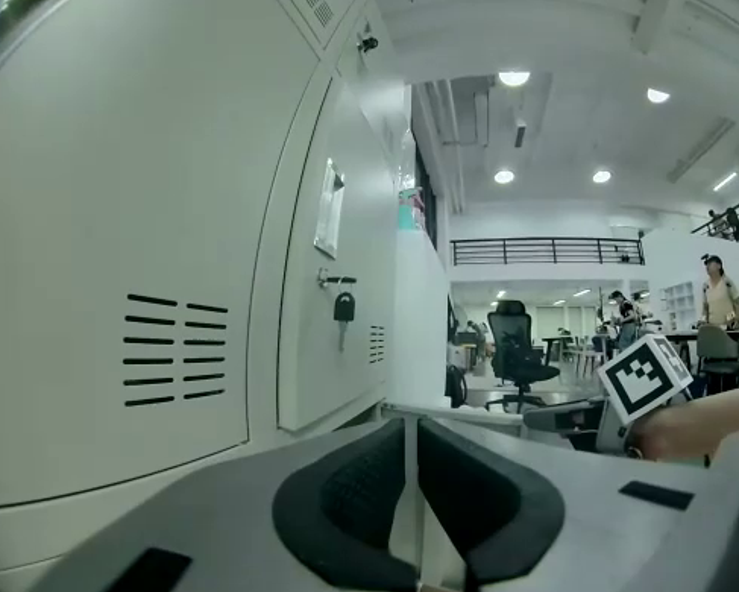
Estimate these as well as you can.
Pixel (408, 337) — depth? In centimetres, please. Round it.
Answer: Roughly 48 cm from the viewpoint.
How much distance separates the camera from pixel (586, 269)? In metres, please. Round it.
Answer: Its depth is about 4.30 m.
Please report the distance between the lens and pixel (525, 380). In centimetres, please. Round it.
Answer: Close to 179 cm.
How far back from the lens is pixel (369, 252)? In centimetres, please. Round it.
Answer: Close to 36 cm.
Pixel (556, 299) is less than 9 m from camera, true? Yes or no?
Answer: yes
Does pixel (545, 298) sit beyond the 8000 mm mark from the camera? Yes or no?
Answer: no
